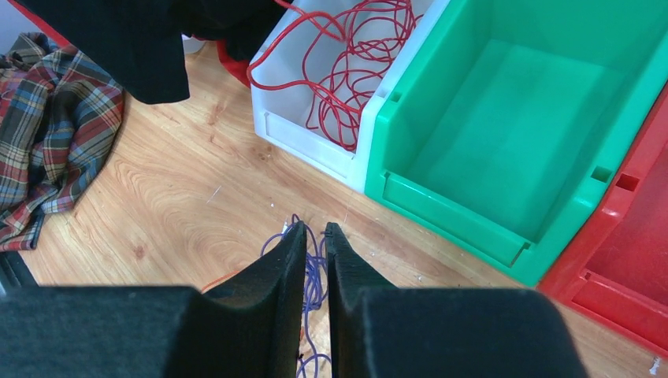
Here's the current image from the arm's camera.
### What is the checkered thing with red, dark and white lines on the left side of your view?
It is a crumpled piece of plaid fabric.

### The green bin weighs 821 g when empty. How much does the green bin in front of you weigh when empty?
821 g

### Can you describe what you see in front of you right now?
I see a wooden surface with white, green and red plastic bins in a row, red cord in the white one, a purple cord near my dark gripper fingers, and a plaid cloth off to the left.

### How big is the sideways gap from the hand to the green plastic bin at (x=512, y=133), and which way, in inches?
right: 5.5

